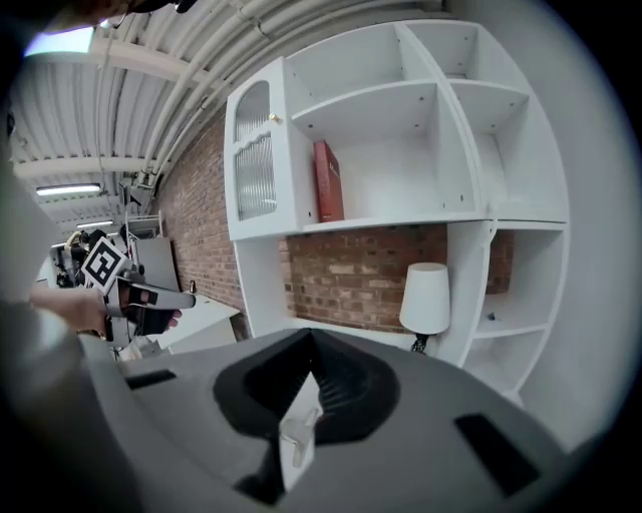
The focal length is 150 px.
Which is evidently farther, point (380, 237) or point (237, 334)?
point (237, 334)

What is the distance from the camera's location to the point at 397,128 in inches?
14.53

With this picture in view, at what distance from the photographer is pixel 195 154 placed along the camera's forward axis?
1.151 meters

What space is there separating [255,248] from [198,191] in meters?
1.198

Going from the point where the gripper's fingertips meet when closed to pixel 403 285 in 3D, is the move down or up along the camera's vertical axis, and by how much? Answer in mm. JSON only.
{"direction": "down", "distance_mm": 65}

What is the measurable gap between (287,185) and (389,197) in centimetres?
34.6

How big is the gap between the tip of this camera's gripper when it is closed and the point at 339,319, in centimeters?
67.2

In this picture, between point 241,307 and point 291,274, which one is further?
point 241,307

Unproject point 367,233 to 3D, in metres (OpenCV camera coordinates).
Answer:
(0.211, -0.088, 0.589)

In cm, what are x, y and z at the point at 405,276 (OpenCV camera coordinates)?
(35.8, 8.1, 54.6)

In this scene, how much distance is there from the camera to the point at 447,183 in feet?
0.988

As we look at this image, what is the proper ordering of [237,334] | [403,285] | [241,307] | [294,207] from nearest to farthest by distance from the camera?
[294,207]
[403,285]
[241,307]
[237,334]

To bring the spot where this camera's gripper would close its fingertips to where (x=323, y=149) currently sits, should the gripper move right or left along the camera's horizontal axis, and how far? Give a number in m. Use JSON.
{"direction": "right", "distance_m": 0.031}

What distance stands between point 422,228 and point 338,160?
1.341 ft

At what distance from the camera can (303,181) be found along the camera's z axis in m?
0.383

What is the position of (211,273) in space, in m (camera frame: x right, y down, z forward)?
(-0.958, 0.160, 1.237)

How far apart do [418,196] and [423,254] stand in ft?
0.714

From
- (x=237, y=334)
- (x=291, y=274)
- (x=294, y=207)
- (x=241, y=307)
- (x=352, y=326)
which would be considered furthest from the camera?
(x=237, y=334)

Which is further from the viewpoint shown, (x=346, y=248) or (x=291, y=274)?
(x=291, y=274)

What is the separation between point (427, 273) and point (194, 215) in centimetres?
182.4

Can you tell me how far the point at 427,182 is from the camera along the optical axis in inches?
15.89

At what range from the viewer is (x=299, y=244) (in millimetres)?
746

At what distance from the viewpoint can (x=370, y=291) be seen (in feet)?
2.040

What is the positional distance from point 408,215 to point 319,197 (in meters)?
0.242

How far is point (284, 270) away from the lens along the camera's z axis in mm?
819

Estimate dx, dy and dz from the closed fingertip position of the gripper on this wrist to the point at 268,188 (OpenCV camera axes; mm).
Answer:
(-122, -237, 282)

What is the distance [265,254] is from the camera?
25.16 inches
